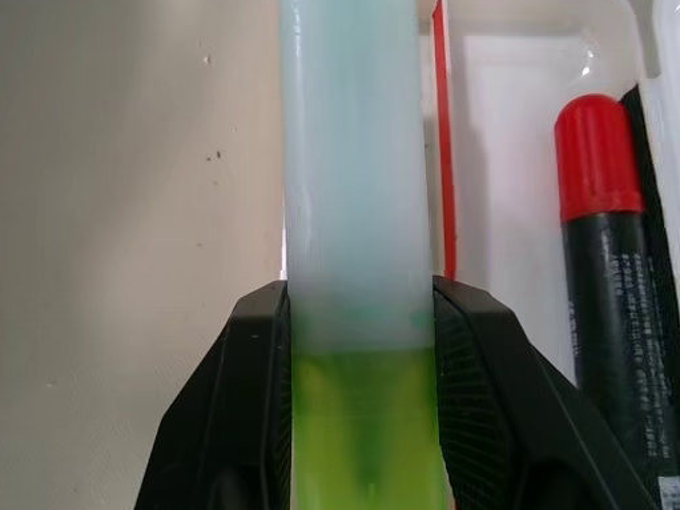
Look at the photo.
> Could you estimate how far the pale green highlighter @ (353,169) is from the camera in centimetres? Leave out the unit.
9.0
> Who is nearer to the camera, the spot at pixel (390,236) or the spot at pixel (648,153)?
spot at pixel (390,236)
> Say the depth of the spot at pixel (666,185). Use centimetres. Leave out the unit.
13.0
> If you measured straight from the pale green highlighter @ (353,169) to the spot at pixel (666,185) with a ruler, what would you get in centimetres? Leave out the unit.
8.7
